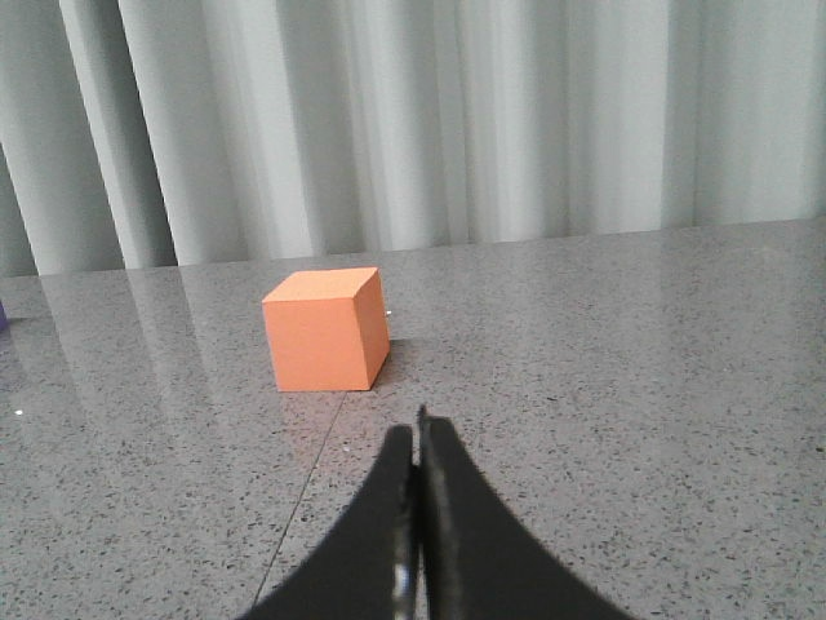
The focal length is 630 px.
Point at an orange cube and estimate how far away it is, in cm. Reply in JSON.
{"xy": [325, 330], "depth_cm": 38.6}
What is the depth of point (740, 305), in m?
0.457
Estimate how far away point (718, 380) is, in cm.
35.9
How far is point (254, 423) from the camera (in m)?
0.371
